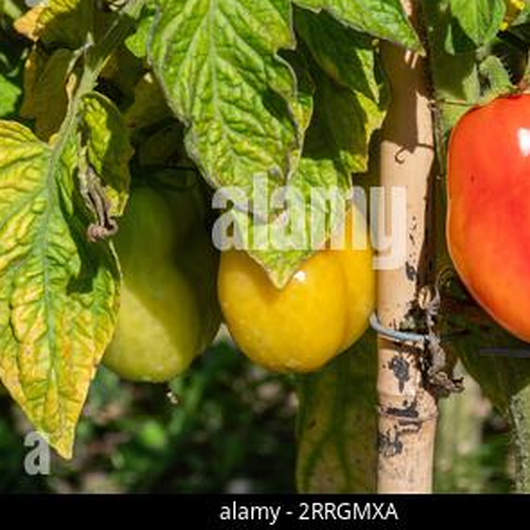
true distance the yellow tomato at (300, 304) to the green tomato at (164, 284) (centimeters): 4.9
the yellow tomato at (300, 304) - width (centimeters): 4.7
